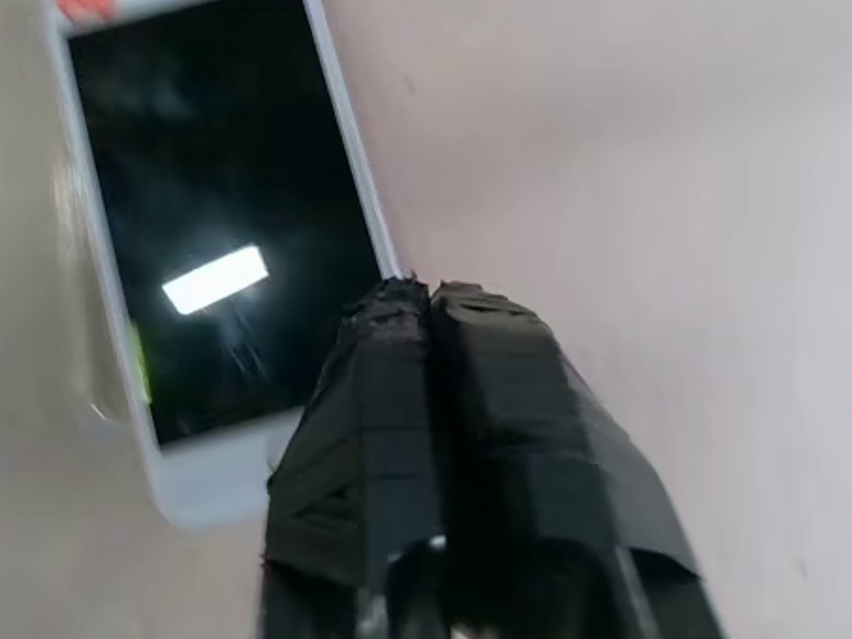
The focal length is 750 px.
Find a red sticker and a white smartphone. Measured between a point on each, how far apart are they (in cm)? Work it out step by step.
Red sticker: at (83, 0), depth ≈ 16.2 cm
White smartphone: at (237, 230), depth ≈ 15.7 cm
Offset in the image plane ≈ 6.1 cm
Depth offset = 16.2 - 15.7 = 0.5 cm
Straight-line distance = √(offset in the image plane² + depth offset²) = √(6.1² + 0.5²) = 6.1 cm
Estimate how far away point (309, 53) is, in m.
0.163
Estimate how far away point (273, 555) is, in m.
0.061
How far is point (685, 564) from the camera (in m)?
0.061
